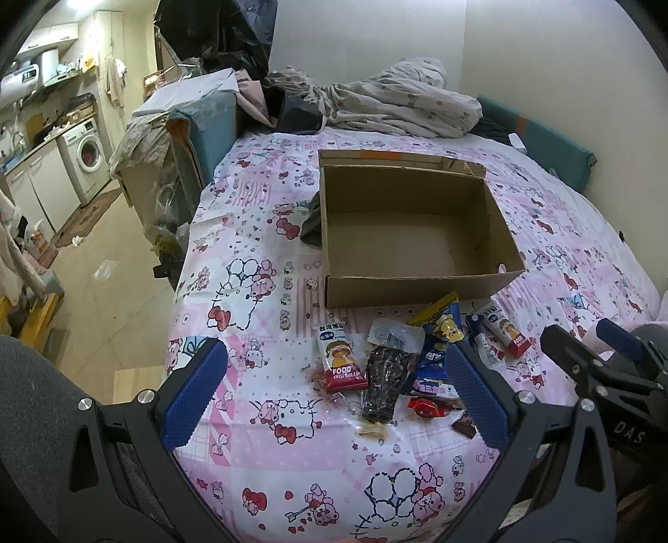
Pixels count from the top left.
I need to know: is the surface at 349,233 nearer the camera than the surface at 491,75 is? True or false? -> True
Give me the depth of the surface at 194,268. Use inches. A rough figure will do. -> 16
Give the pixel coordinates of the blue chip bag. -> 436,343
